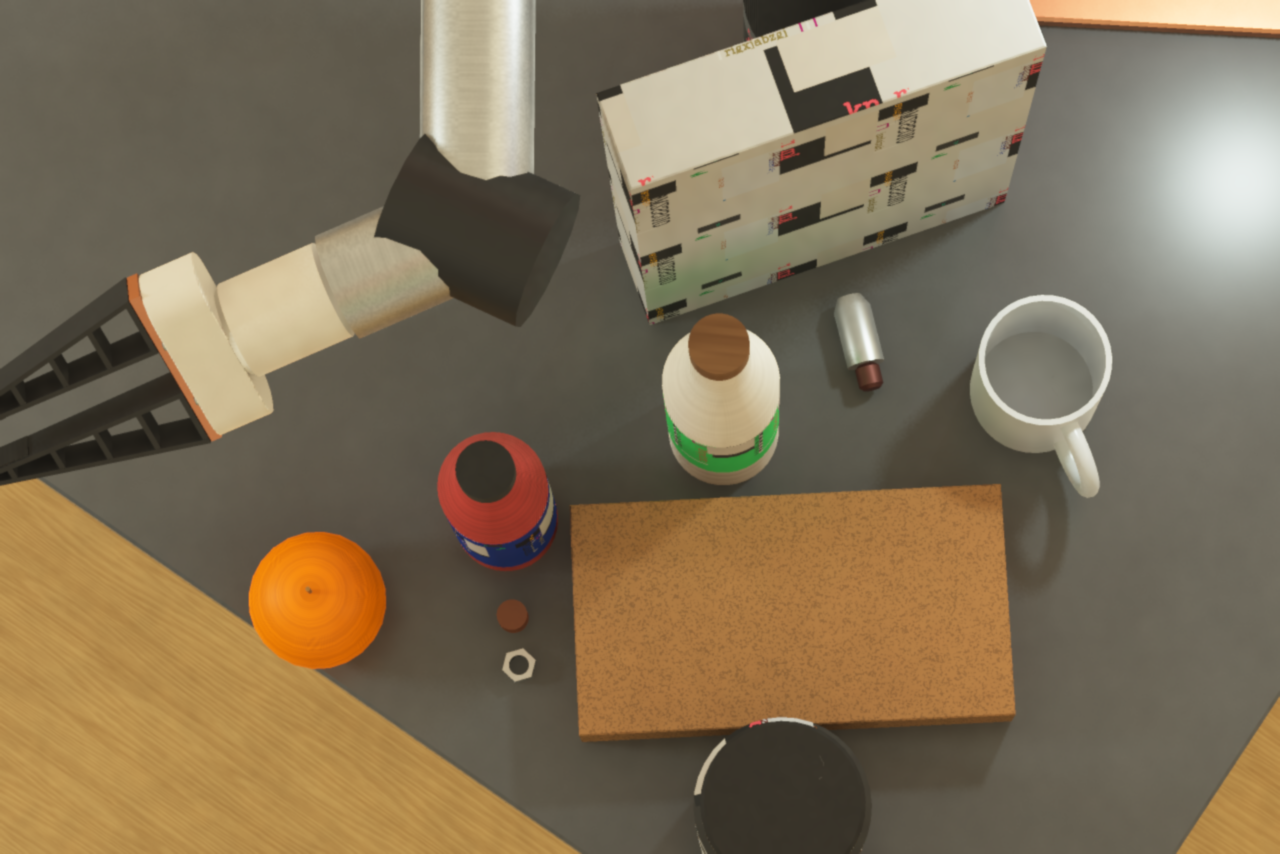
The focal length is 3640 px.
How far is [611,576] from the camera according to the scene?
1.94m

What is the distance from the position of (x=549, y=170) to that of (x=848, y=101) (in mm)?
343

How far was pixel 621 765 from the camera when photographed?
6.416 ft

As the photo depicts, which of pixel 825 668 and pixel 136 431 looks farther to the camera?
pixel 825 668

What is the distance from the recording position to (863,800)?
1808 millimetres

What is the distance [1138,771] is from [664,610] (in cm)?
26.8

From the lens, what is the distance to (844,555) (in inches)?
76.32

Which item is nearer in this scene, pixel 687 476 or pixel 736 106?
pixel 736 106

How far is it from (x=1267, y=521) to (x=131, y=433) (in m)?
0.63

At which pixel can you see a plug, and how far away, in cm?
(859, 340), 197.4 cm

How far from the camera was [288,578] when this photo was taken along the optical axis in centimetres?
191.4

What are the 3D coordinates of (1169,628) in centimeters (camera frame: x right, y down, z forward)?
(28.5, 10.9, 196.0)

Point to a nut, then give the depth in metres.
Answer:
(519, 654), 1.960 metres

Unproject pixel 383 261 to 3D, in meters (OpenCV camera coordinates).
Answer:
(-0.118, -0.076, 1.666)

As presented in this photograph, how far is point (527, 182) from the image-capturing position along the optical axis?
1.67m

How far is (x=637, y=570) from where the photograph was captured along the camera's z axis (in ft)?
6.37

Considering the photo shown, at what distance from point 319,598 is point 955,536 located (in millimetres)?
339

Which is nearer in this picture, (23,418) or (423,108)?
(423,108)

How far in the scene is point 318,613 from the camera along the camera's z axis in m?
1.91
